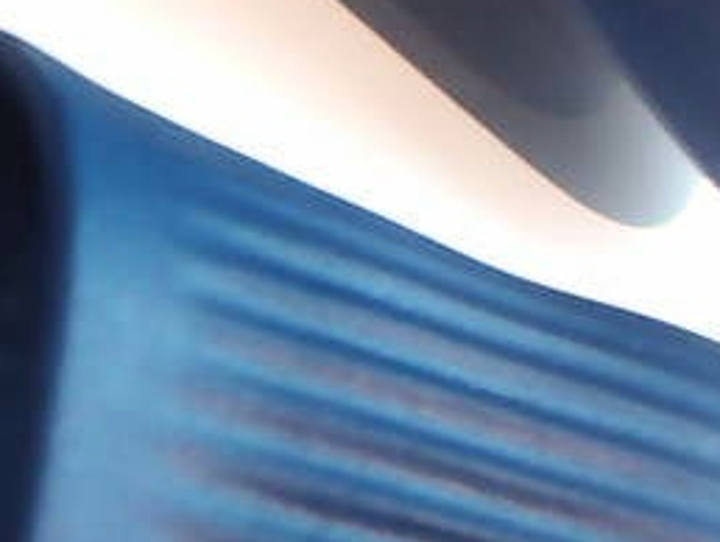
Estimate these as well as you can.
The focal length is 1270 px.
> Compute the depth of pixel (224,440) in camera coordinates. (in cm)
about 10.3 cm
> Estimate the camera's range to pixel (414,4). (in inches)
about 9.1 in
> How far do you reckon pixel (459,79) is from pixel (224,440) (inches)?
about 5.7 in
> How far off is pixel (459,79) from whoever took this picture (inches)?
about 9.3 in
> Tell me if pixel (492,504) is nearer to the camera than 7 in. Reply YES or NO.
YES
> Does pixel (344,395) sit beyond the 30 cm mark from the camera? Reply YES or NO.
NO
